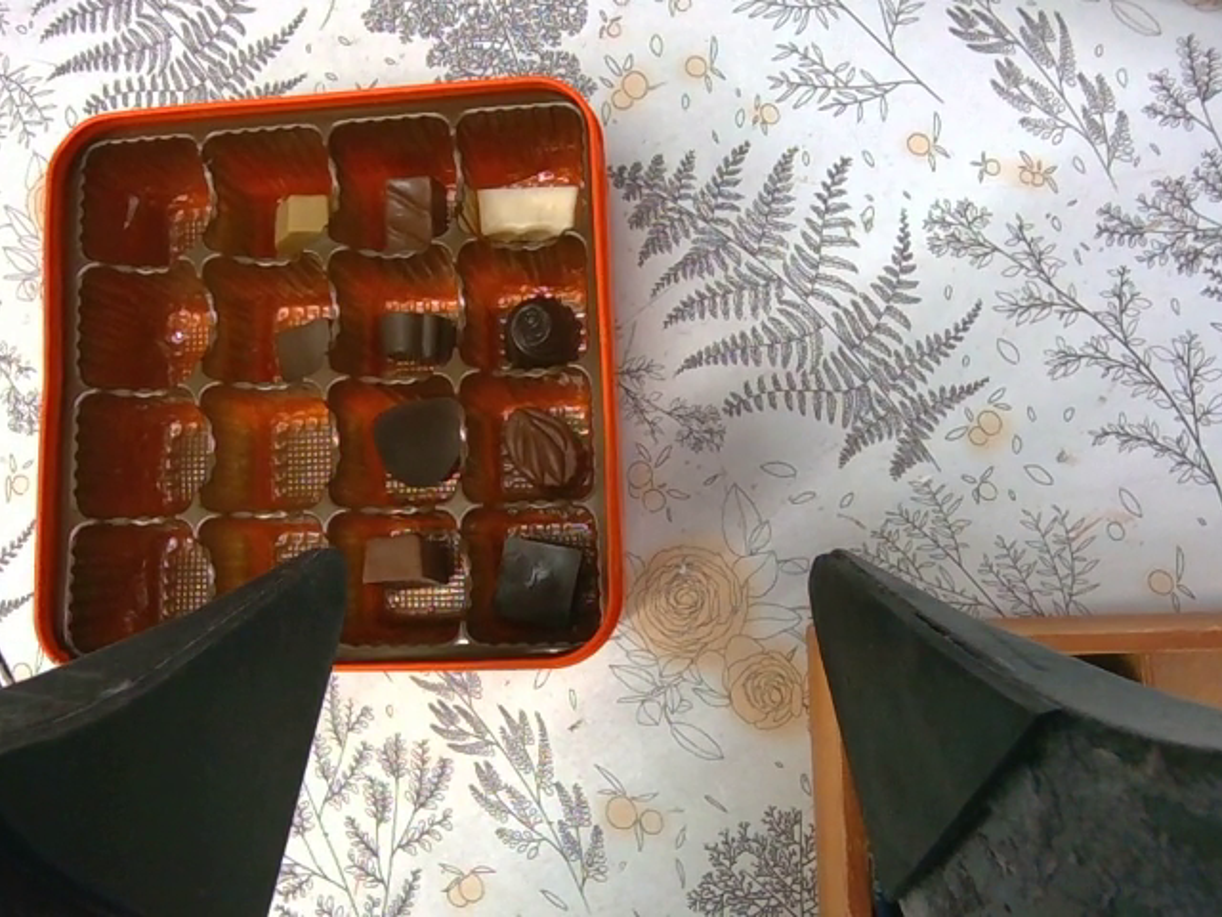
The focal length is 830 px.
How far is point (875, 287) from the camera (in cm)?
30.3
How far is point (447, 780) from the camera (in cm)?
29.9
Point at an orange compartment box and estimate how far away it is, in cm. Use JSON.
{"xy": [294, 276], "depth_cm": 29.1}
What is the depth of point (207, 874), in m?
0.096
